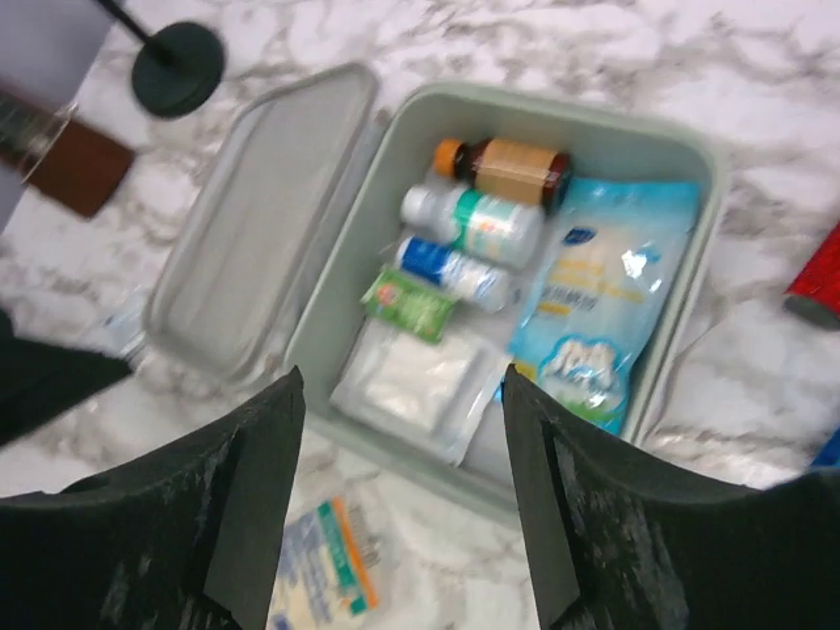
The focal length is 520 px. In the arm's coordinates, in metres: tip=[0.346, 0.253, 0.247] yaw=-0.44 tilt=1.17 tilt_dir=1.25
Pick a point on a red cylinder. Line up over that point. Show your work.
Red cylinder: pixel (811, 294)
Going straight down, the gripper lands at: (510, 433)
Offset right in the picture ~ 0.188 m
Offset up in the picture ~ 0.072 m
Picture right, in the arm's axes = (cos(yaw), sin(yaw)) = (cos(-0.44), sin(-0.44)) = (0.905, -0.426)
Picture up, in the arm's axes = (-sin(yaw), cos(yaw)) = (0.426, 0.905)
Move = offset right * picture right + offset up * picture up = 0.188 * (0.905, -0.426) + 0.072 * (0.426, 0.905) = (0.201, -0.015) m
New position = tip + move = (0.346, 0.253) + (0.201, -0.015) = (0.547, 0.238) m
Length of the move = sqrt(0.201**2 + (-0.015)**2) = 0.202 m
Lined up before moving (within 0.02 m)? 0.202 >= 0.02, so no
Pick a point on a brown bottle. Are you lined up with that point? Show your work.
Brown bottle: pixel (515, 171)
Going straight down, the gripper lands at: (510, 433)
Offset right in the picture ~ 0.021 m
Offset up in the picture ~ 0.174 m
Picture right, in the arm's axes = (cos(yaw), sin(yaw)) = (cos(-0.44), sin(-0.44)) = (0.905, -0.426)
Picture up, in the arm's axes = (-sin(yaw), cos(yaw)) = (0.426, 0.905)
Move = offset right * picture right + offset up * picture up = 0.021 * (0.905, -0.426) + 0.174 * (0.426, 0.905) = (0.093, 0.149) m
New position = tip + move = (0.346, 0.253) + (0.093, 0.149) = (0.439, 0.402) m
Length of the move = sqrt(0.093**2 + 0.149**2) = 0.176 m
Lined up (within 0.02 m)? 0.176 >= 0.02, so no
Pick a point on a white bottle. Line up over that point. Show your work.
White bottle: pixel (494, 229)
Going straight down, the gripper lands at: (510, 433)
Offset right in the picture ~ 0.004 m
Offset up in the picture ~ 0.133 m
Picture right, in the arm's axes = (cos(yaw), sin(yaw)) = (cos(-0.44), sin(-0.44)) = (0.905, -0.426)
Picture up, in the arm's axes = (-sin(yaw), cos(yaw)) = (0.426, 0.905)
Move = offset right * picture right + offset up * picture up = 0.004 * (0.905, -0.426) + 0.133 * (0.426, 0.905) = (0.060, 0.119) m
New position = tip + move = (0.346, 0.253) + (0.060, 0.119) = (0.406, 0.372) m
Length of the move = sqrt(0.060**2 + 0.119**2) = 0.133 m
Lined up before moving (within 0.02 m)? 0.133 >= 0.02, so no
